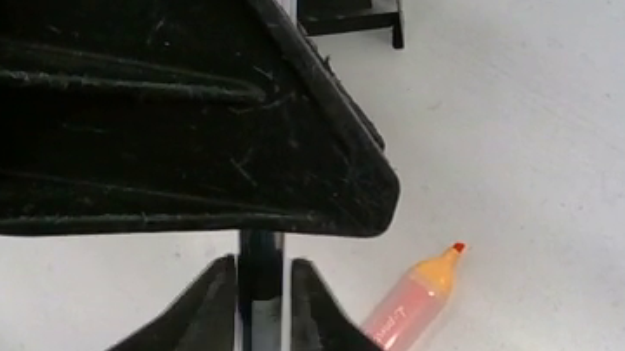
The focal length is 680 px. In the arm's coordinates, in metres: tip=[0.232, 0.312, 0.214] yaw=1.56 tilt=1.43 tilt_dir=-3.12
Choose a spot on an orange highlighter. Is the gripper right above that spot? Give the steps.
Orange highlighter: pixel (415, 299)
Where the gripper would land: (261, 277)
Gap right in the picture ≈ 0.025 m
Gap up in the picture ≈ 0.064 m (measured parallel to the ground, though from here the point appears below the landing spot)
Picture right, in the arm's axes = (cos(yaw), sin(yaw)) = (cos(1.56), sin(1.56)) = (0.011, 1.000)
Picture up, in the arm's axes = (-sin(yaw), cos(yaw)) = (-1.000, 0.011)
Move = gap right · picture right + gap up · picture up = 0.025 · (0.011, 1.000) + 0.064 · (-1.000, 0.011) = (-0.064, 0.026) m
New position = tip + move = (0.232, 0.312) + (-0.064, 0.026) = (0.168, 0.338) m
Length of the move = √((-0.064)² + 0.026²) = 0.069 m
Lined up (within 0.02 m)? 0.069 ≥ 0.02, so no
